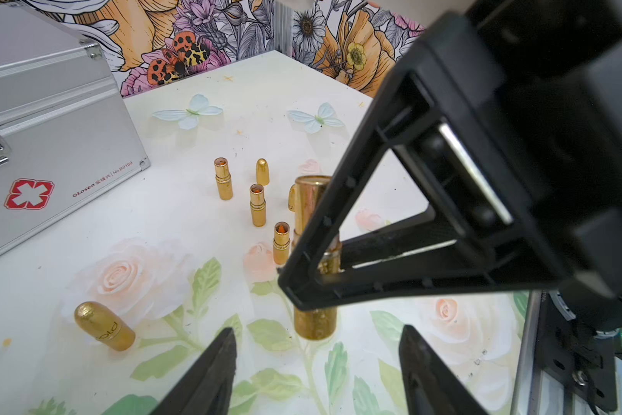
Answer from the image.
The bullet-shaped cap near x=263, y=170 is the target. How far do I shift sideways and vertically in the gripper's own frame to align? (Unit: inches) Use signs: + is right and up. [-3.3, -2.1]
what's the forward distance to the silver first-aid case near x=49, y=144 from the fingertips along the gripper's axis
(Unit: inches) 8.2
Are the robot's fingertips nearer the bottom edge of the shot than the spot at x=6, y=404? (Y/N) N
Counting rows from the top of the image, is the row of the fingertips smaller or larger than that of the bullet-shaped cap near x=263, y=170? larger
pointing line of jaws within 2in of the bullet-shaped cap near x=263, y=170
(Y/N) N
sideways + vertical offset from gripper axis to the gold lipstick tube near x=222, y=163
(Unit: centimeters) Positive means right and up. [-12.9, -3.1]
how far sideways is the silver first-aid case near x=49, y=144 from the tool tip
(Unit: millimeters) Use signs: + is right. -289
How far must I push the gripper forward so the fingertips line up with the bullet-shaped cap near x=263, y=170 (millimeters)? 295
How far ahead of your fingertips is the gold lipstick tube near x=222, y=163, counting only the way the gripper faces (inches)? 10.2
